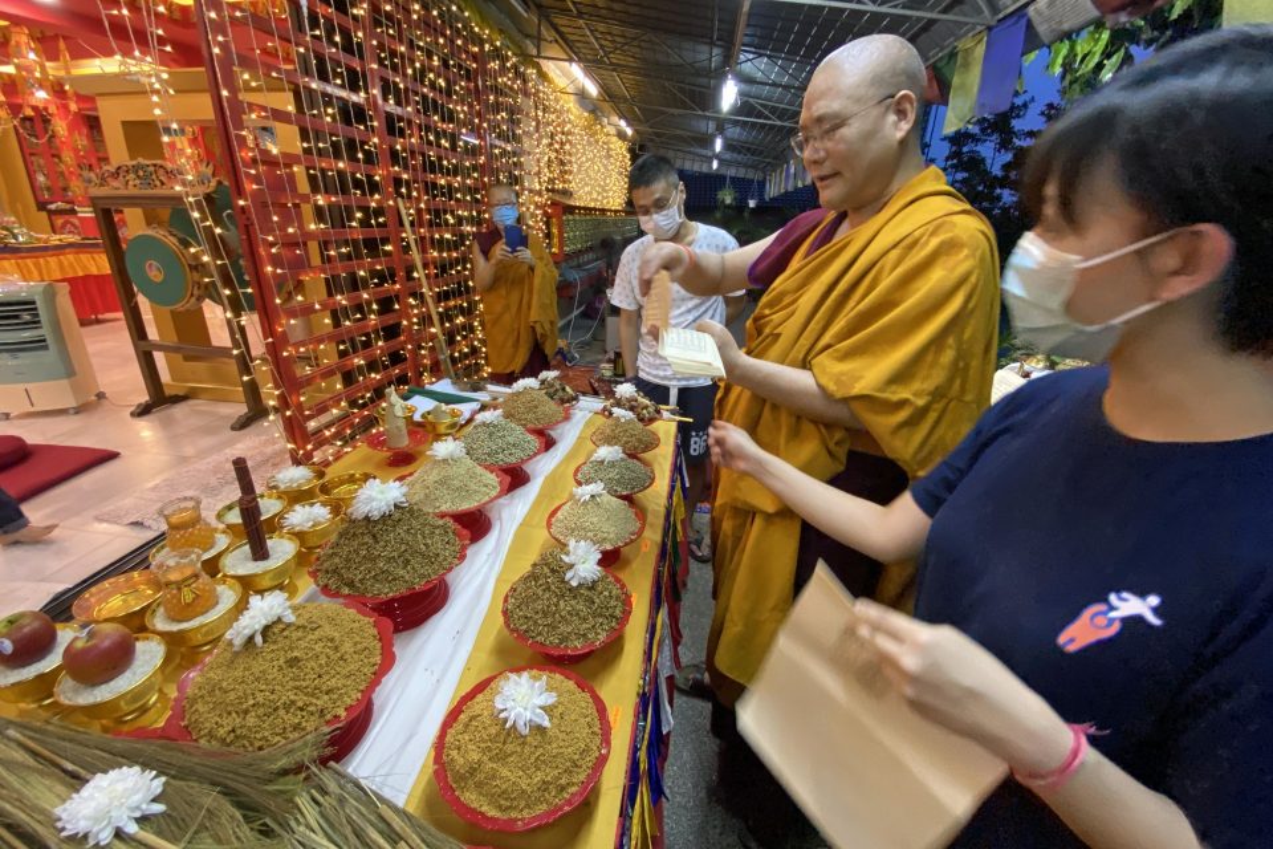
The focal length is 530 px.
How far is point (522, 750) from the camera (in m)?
0.845
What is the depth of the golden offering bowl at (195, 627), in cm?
111.1
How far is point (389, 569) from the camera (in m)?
1.226
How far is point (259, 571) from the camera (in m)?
1.271
